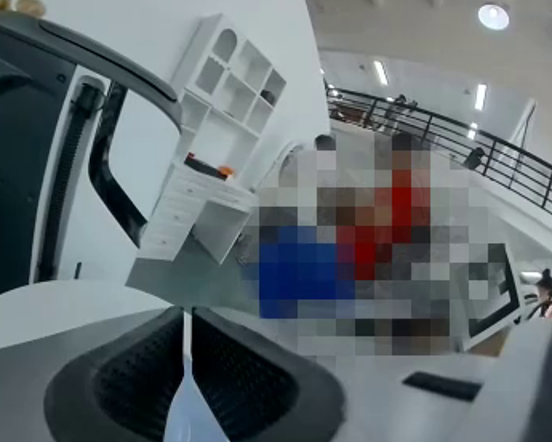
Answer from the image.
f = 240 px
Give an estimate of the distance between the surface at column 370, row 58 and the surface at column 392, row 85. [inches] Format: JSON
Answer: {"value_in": 34.2}
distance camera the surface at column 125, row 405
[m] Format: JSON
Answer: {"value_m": 0.061}
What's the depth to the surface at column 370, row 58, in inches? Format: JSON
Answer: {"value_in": 197.3}
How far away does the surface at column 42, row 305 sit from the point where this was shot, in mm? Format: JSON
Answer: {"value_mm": 243}
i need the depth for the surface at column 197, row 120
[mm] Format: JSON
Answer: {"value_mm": 1751}
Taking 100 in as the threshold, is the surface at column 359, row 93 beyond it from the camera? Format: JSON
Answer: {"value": true}
